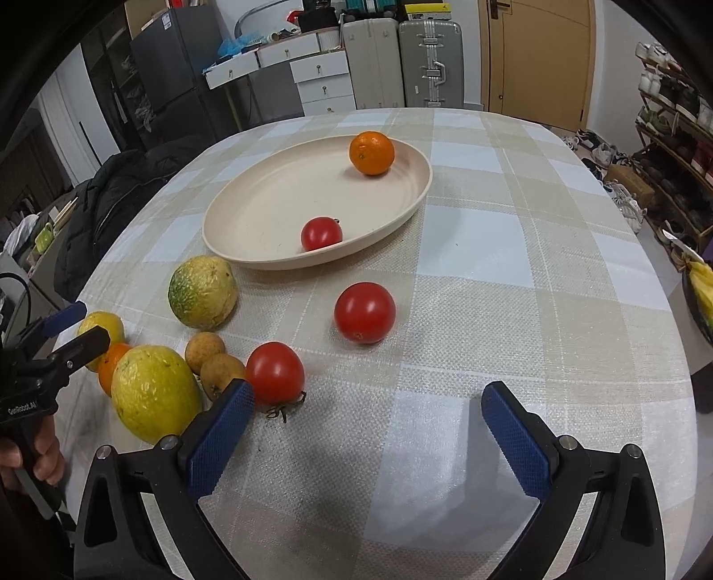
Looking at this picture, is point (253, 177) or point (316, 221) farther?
point (253, 177)

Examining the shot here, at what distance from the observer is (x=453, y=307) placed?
14.8cm

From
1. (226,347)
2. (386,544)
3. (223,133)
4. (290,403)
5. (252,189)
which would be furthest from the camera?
(223,133)

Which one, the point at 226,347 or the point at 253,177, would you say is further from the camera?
the point at 253,177

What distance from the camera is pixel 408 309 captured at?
0.15 meters

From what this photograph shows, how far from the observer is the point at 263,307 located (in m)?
0.17

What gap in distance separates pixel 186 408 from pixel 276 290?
0.10 meters

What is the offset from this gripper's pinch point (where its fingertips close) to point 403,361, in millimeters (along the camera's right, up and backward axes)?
(16, 11, -5)

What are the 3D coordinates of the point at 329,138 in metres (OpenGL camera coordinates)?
(-0.044, 0.188, -0.259)

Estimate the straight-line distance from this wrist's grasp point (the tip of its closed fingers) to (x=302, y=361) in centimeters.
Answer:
3.9

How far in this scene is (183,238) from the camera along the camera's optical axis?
9.37 inches

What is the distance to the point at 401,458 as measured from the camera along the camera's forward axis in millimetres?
107

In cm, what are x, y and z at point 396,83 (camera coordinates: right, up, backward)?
(16.4, 135.3, -122.4)

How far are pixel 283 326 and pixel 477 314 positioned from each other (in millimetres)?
111

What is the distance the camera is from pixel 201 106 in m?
1.33

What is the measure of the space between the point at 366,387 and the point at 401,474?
45 millimetres

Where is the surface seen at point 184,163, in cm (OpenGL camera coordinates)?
(-60.1, 47.0, -64.2)

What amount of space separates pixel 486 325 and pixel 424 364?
4.1cm

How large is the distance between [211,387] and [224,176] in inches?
12.87

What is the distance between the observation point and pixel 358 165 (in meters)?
0.22

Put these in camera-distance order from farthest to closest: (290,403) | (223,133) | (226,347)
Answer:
(223,133) → (226,347) → (290,403)

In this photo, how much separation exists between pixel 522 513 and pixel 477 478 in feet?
0.10

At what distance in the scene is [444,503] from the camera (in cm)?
9.2

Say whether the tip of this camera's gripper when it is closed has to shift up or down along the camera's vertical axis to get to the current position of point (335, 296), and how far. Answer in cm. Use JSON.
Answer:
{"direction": "up", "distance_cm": 4.4}

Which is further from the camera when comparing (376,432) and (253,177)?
(253,177)

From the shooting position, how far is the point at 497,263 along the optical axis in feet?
0.53

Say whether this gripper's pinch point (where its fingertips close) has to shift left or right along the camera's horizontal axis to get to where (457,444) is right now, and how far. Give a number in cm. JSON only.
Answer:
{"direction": "right", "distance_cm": 3.8}
